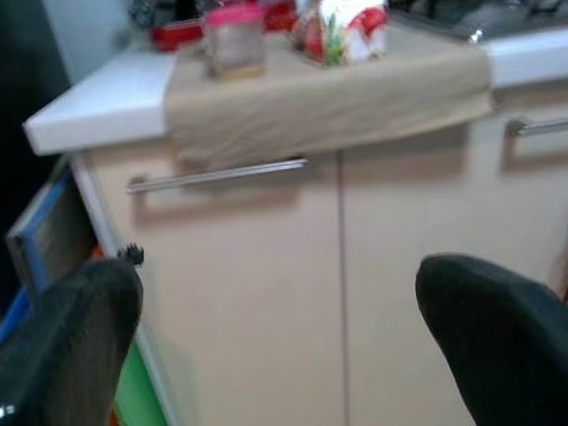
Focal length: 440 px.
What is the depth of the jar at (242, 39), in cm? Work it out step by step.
True size ≈ 6.2 cm
Edge pixels: (205, 41), (263, 39)
Apparent size = √((263 - 205)² + (41 - 39)²) = 58 px
Distance from the camera = focal length · true size / apparent size = 440 · 6.2 / 58 = 47.0 cm
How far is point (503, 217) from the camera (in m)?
0.553
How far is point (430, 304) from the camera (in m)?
0.098
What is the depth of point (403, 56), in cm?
47.0
